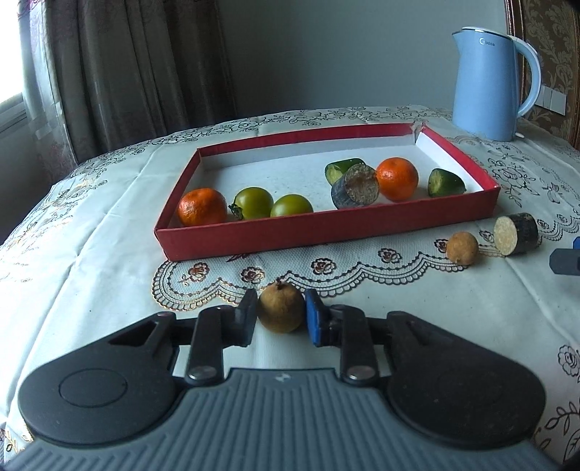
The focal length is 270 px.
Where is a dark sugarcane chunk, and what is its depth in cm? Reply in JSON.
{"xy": [355, 188], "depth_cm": 21.7}
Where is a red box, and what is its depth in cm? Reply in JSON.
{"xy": [234, 237], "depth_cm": 20.2}
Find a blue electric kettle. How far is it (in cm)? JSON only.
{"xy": [488, 110], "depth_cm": 37.5}
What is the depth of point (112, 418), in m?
0.038
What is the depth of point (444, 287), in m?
0.164
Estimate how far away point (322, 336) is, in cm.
9.5
